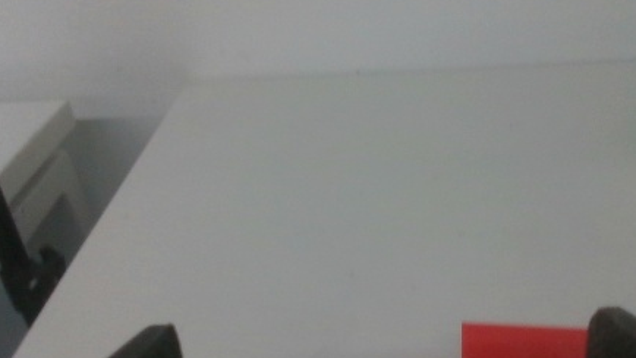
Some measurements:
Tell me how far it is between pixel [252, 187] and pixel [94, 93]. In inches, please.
10.4
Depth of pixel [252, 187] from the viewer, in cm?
48.4
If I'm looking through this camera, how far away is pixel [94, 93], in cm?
66.8
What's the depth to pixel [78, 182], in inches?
26.2
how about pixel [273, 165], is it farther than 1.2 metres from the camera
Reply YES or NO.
NO.
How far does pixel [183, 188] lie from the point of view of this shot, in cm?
49.6
